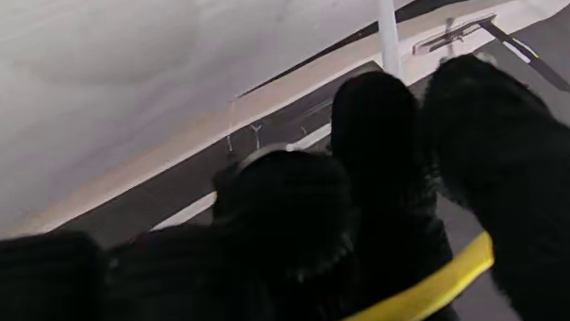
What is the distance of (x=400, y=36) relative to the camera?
75.0 centimetres

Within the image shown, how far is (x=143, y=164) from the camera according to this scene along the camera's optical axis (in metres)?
0.530

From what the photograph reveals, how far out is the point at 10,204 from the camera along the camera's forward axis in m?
0.429

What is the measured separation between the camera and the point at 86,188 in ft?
1.633

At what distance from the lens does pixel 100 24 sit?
32.4 cm

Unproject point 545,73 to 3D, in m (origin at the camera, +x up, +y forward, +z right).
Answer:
(0.144, 0.821, 0.431)

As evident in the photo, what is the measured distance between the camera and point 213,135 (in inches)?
22.69

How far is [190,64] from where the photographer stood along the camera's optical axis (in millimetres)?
443

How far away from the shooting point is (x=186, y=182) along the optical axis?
54.5 cm

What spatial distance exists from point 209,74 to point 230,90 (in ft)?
0.220

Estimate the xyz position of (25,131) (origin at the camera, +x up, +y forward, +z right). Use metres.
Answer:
(0.021, 0.363, -0.178)

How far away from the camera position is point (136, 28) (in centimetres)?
35.2

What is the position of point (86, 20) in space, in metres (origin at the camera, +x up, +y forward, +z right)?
(0.085, 0.312, -0.119)
